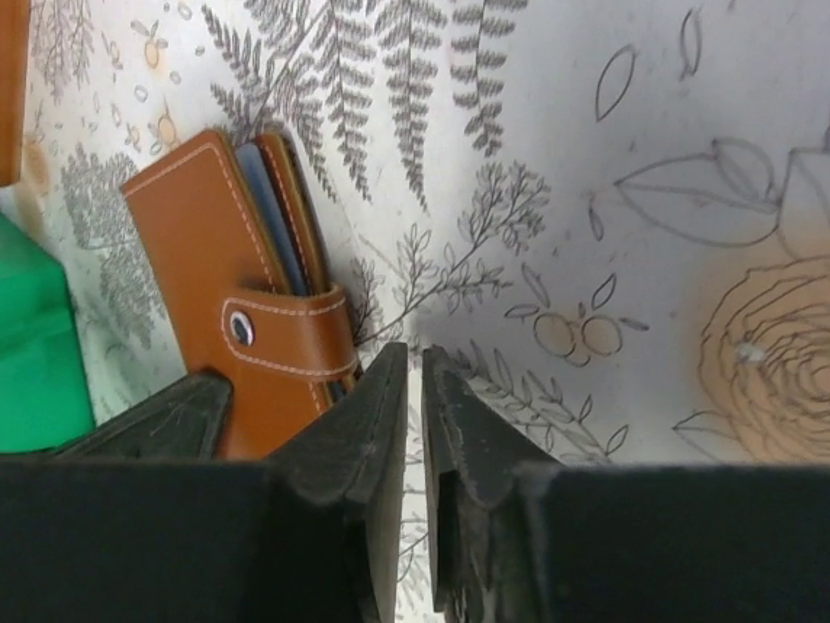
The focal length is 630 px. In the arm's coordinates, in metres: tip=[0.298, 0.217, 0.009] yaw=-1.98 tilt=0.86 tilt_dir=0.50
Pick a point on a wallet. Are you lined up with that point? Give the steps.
Wallet: at (256, 304)
Where the gripper would land, going straight down: (432, 349)
Offset right in the image ≈ -0.043 m
Offset up in the image ≈ 0.006 m
Image right, in the arm's axes = (cos(yaw), sin(yaw)) = (cos(-1.98), sin(-1.98)) = (-0.398, -0.917)
Image up, in the arm's axes = (-sin(yaw), cos(yaw)) = (0.917, -0.398)
Move = offset right × image right + offset up × image up = -0.043 × (-0.398, -0.917) + 0.006 × (0.917, -0.398) = (0.023, 0.037) m
New position = tip + move = (0.298, 0.217) + (0.023, 0.037) = (0.321, 0.254) m
Length of the move = √(0.023² + 0.037²) = 0.044 m
Lined up (within 0.02 m)? 0.044 ≥ 0.02, so no
